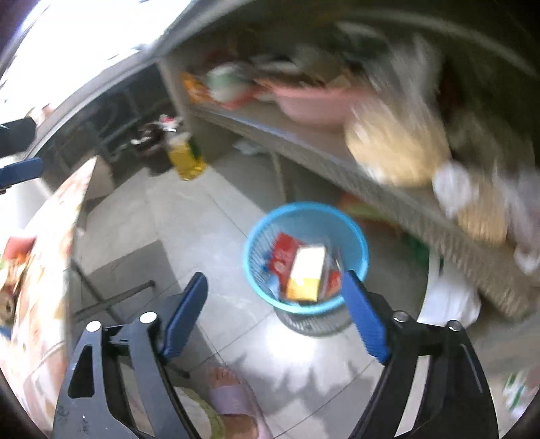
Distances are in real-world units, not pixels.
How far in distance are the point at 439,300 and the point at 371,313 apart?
0.399 meters

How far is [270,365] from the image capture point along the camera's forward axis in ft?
1.451

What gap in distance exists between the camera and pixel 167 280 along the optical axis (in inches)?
25.78

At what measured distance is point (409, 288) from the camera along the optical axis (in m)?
0.476

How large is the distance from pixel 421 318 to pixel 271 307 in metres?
0.392

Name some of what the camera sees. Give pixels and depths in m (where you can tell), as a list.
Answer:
- blue mesh bin [358,233]
- red wrapper [282,255]: 0.473 m
- slipper [233,395]: 0.351 m

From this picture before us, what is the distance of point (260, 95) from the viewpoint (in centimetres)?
54.8

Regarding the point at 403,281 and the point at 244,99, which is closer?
the point at 403,281

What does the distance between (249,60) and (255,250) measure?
66.5 cm

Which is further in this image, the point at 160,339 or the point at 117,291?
the point at 117,291

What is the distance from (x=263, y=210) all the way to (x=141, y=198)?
2.553 ft

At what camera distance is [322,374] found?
40.4 centimetres

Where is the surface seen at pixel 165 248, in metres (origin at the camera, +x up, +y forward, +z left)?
(-0.109, 0.750, 0.444)

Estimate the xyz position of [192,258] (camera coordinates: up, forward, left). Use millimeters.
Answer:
(-135, 698, 295)

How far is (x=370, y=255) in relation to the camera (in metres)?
0.563

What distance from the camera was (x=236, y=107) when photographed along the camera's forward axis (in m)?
0.592

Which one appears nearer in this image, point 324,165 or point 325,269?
point 324,165

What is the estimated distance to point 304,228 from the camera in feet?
1.631
